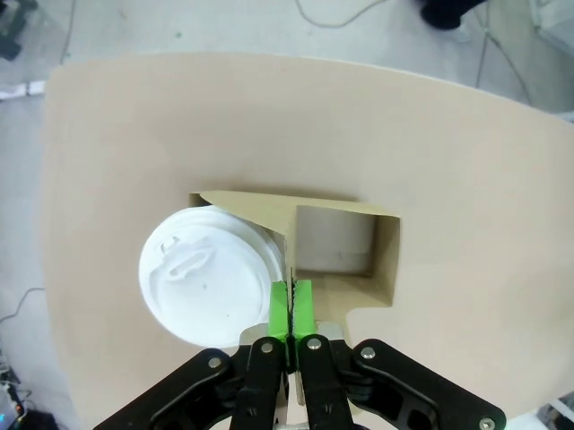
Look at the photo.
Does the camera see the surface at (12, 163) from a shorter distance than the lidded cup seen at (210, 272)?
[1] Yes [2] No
2
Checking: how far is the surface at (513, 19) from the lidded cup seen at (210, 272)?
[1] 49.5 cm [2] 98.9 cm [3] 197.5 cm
3
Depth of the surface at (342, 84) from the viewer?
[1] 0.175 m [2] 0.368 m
2
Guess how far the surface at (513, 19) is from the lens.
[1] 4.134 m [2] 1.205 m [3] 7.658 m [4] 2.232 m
2
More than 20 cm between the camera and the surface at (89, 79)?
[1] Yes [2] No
1
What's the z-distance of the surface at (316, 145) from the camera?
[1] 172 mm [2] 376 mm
2
